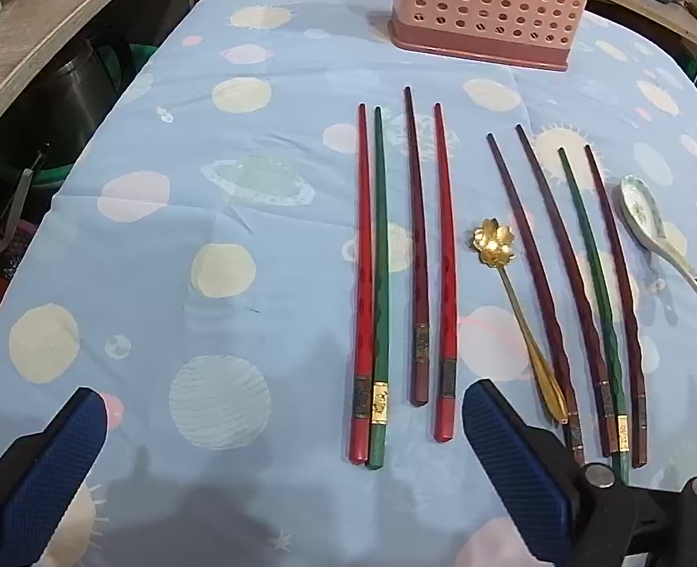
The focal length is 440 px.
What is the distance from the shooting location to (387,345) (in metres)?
0.21

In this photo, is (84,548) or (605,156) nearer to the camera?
(84,548)

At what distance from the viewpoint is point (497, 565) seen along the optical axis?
0.16 metres

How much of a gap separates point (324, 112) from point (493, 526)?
10.92 inches

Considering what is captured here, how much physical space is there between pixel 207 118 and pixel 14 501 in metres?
0.28

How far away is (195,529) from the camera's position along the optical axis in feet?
0.52

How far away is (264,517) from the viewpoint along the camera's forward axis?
166 mm

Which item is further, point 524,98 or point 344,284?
point 524,98

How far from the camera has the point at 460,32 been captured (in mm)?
335

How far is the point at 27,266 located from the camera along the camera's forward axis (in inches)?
8.37

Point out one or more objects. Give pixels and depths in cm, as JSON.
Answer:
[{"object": "white ceramic spoon", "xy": [654, 230], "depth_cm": 26.2}, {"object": "gold flower spoon", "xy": [492, 243], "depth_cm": 23.9}]

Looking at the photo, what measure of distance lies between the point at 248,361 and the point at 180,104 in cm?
20.9

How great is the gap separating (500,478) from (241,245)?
182 mm

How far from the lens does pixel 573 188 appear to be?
0.28 metres

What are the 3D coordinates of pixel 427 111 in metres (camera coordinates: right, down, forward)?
(0.062, -0.126, 0.305)

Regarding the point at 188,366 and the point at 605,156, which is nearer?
the point at 188,366

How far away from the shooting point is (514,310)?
22.8 centimetres

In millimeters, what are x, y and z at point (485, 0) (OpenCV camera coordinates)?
(129, -239, 307)
